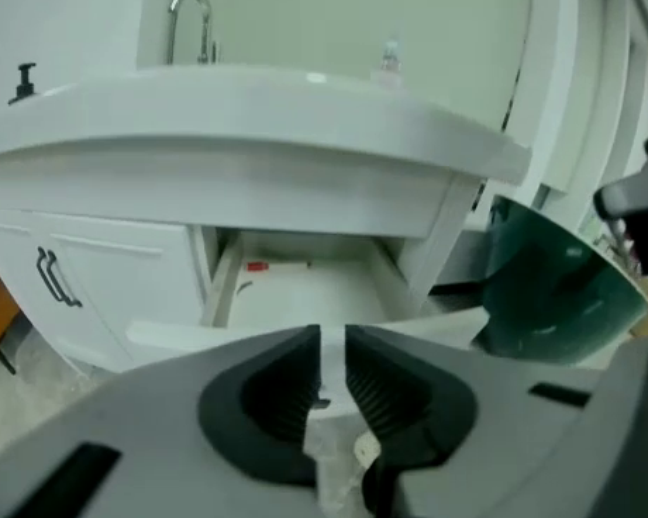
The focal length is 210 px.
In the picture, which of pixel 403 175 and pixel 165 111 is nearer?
pixel 165 111

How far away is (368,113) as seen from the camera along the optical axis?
0.133 m

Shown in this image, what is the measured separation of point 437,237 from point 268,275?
0.881ft

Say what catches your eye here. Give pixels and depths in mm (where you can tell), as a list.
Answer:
- drawer (307, 280): 360 mm
- black handle (52, 278)

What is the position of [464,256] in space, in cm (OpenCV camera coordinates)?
(73.8, 1.0, 100.1)

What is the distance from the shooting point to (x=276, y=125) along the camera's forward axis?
0.436 feet

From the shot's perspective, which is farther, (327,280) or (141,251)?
(327,280)

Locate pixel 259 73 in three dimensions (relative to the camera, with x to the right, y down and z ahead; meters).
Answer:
(-0.047, -0.124, 0.109)

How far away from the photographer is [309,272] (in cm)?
37.3

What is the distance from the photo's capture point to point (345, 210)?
224 mm

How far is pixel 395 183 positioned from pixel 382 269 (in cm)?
17.4

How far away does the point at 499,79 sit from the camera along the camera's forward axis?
1.970 ft

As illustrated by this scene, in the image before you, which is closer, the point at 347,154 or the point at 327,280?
the point at 347,154

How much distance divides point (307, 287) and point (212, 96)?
0.951 ft

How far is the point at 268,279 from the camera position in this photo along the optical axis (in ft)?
1.144

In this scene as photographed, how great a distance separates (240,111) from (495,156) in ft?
0.787

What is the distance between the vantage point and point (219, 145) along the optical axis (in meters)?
0.163

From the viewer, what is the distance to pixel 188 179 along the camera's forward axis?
18.0 centimetres
